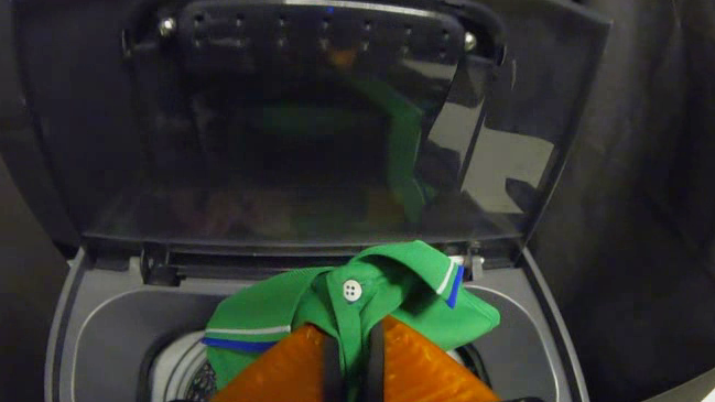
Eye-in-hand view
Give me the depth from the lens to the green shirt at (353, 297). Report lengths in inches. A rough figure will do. roughly 6 inches
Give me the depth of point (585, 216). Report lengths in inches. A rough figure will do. roughly 25 inches
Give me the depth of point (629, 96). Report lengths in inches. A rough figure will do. roughly 20 inches
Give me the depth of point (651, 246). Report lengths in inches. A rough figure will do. roughly 20 inches
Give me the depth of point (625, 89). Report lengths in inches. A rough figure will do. roughly 20 inches
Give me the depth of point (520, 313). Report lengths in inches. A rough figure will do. roughly 11 inches
